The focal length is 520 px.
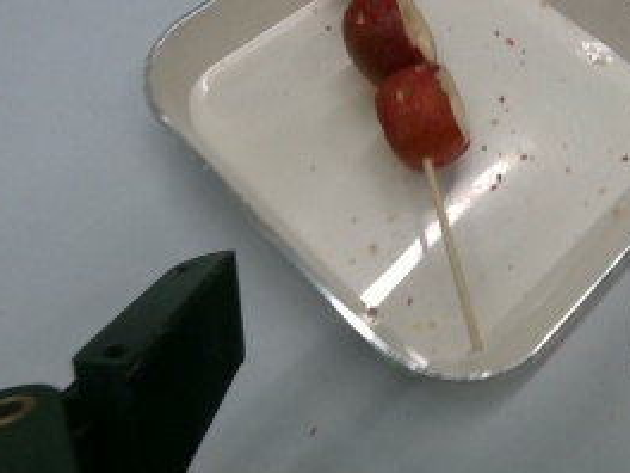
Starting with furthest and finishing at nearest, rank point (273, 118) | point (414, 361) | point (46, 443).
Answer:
1. point (273, 118)
2. point (414, 361)
3. point (46, 443)

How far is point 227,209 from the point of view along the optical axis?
6.58 inches

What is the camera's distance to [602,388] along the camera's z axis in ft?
0.444

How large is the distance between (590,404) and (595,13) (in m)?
0.140

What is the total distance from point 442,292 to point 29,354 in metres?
0.116

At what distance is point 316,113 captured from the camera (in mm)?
176

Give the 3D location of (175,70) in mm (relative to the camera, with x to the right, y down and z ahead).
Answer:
(-44, -54, 177)

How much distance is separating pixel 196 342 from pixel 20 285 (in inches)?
4.02

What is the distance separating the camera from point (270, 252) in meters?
0.160

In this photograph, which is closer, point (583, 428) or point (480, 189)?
point (583, 428)

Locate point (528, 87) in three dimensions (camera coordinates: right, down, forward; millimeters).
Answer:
(75, -53, 175)

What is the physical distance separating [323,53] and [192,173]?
0.206ft

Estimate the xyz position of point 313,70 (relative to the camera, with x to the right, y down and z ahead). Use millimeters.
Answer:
(0, -58, 184)

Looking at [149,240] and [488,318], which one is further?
[149,240]

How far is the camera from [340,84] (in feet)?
0.592

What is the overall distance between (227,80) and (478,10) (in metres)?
0.097

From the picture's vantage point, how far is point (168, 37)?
0.567 feet

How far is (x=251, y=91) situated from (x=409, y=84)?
0.192ft

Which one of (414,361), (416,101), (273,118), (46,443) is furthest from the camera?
(273,118)

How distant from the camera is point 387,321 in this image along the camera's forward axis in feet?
0.477

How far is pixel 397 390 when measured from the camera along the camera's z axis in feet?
0.460

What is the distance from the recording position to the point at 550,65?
0.179 meters

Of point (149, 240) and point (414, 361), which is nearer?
point (414, 361)
